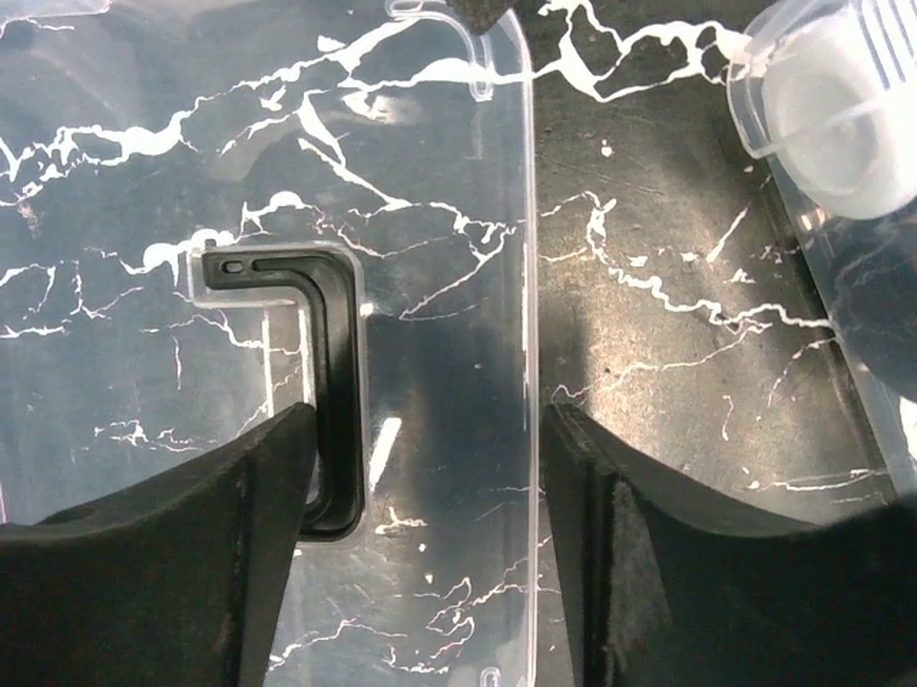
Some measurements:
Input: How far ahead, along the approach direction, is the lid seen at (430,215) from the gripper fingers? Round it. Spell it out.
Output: five centimetres
